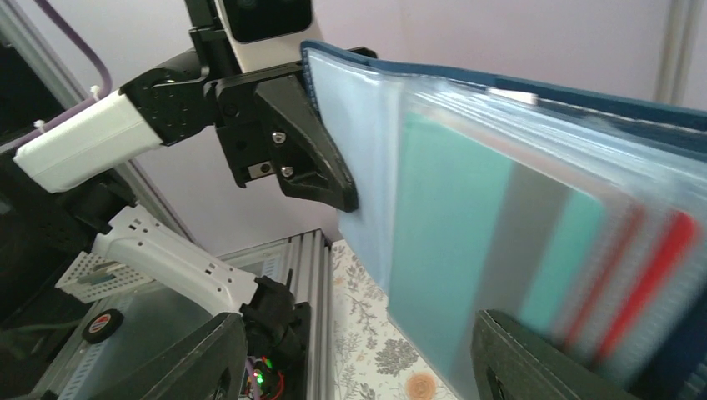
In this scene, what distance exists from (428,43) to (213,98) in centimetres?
50.2

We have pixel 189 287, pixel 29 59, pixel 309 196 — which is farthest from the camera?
pixel 29 59

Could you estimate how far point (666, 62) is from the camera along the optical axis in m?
0.629

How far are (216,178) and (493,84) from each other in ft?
2.402

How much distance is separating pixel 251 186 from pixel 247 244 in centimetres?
16.5

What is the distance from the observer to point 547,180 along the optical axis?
0.065 meters

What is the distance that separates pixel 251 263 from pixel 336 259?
0.207 m

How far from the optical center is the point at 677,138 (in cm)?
5.4

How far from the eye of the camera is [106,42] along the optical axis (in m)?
0.574

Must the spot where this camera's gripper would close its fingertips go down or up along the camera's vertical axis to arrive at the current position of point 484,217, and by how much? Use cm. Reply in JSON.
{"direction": "up", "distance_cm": 3.1}

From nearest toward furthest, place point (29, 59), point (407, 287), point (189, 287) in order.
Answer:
point (407, 287) → point (189, 287) → point (29, 59)

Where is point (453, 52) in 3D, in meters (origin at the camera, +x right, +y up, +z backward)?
(0.168, 0.257, -0.610)

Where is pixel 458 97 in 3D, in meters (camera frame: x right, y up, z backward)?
(0.024, 0.024, -0.082)

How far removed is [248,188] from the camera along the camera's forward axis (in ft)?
2.464

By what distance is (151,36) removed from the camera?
1.877 ft

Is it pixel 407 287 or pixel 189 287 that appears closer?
pixel 407 287

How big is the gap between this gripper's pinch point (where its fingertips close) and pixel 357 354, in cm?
48.8

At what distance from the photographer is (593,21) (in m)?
0.591

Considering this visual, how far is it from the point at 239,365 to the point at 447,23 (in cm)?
62.1

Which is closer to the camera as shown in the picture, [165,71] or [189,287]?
[165,71]

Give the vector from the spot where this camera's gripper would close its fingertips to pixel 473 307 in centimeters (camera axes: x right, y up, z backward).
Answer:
(3.0, 0.6, -0.1)

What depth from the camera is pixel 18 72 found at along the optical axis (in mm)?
664

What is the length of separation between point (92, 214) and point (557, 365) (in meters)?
0.474

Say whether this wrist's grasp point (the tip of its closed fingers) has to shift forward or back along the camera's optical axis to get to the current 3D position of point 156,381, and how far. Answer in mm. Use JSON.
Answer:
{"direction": "back", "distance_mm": 36}

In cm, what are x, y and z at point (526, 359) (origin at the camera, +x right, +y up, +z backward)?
(3.2, -3.0, -6.7)

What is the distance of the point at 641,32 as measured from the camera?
60.5 cm

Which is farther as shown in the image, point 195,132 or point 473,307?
point 195,132
